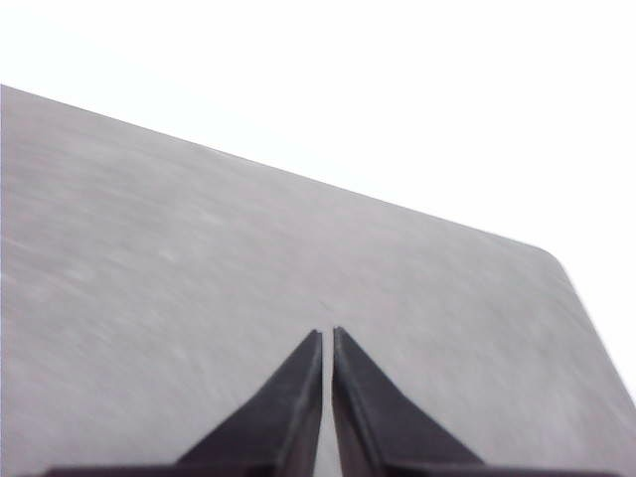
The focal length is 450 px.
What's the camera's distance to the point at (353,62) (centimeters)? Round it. 63 centimeters
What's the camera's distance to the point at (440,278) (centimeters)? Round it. 61 centimeters
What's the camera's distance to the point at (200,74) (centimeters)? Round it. 67 centimeters
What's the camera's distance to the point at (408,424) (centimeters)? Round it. 8 centimeters
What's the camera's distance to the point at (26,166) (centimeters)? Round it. 56 centimeters
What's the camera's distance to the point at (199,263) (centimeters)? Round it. 51 centimeters
